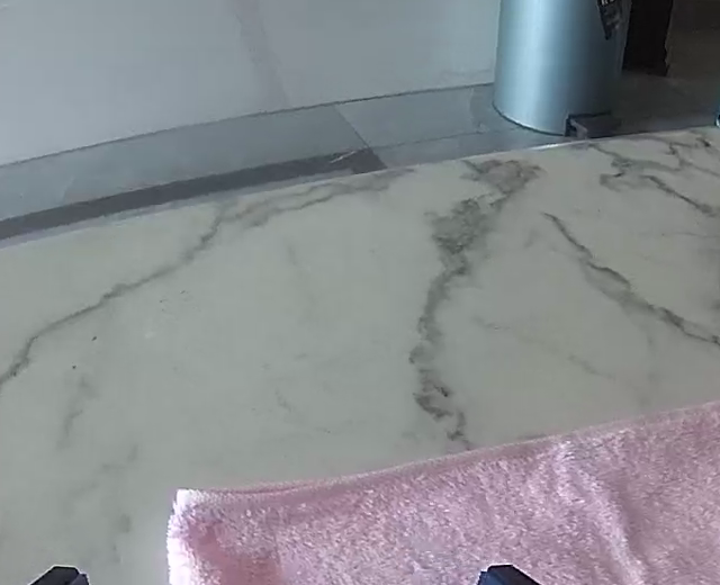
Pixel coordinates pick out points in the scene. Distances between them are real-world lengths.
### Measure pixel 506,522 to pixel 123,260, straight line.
~28.7 centimeters

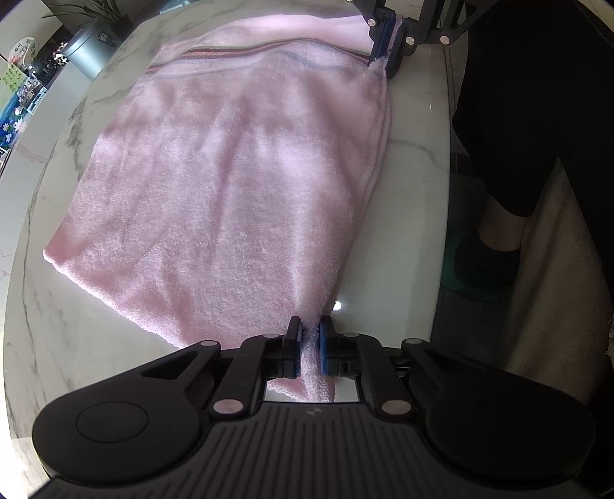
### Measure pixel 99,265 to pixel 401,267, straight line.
~23.0 centimeters

